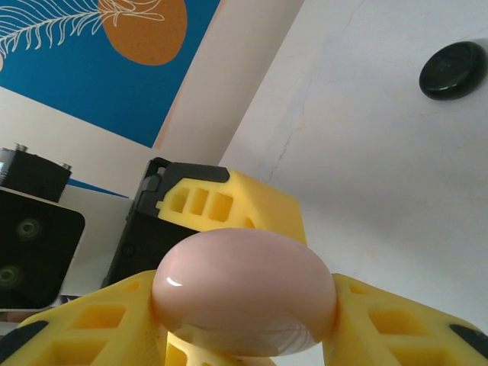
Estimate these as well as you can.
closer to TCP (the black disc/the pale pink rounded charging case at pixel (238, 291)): the pale pink rounded charging case
